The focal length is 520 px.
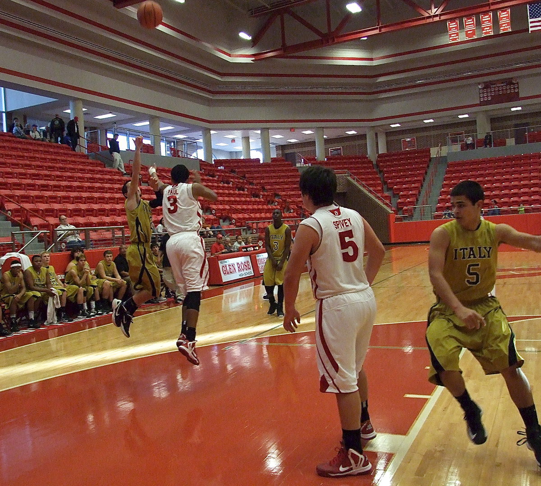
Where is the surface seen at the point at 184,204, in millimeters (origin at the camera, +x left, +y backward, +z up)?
(805, -4910, 357)

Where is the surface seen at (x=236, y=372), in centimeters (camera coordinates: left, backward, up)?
(32, -498, -123)

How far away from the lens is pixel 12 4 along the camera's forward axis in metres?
16.1

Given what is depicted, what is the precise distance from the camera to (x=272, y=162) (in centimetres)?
2897

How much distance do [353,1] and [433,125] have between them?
1203 centimetres

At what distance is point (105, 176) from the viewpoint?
17.0 metres

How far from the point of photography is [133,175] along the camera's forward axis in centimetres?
499

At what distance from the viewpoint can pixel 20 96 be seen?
2350 cm

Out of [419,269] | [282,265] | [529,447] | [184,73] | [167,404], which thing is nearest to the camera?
[529,447]

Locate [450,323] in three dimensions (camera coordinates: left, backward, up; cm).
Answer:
(-103, -299, -46)

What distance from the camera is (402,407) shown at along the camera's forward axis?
12.2ft

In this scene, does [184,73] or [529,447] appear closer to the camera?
[529,447]

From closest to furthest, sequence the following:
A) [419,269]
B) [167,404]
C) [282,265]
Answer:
[167,404] < [282,265] < [419,269]

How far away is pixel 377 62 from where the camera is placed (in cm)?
2750

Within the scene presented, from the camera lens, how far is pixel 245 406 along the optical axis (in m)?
3.97

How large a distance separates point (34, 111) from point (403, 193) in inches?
698

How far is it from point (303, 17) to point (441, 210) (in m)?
12.4

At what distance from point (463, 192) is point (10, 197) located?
40.3 ft

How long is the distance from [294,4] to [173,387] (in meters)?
21.5

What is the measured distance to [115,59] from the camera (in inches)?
817

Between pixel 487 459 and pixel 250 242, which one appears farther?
pixel 250 242

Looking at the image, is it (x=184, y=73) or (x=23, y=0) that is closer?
(x=23, y=0)

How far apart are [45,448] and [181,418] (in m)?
0.91
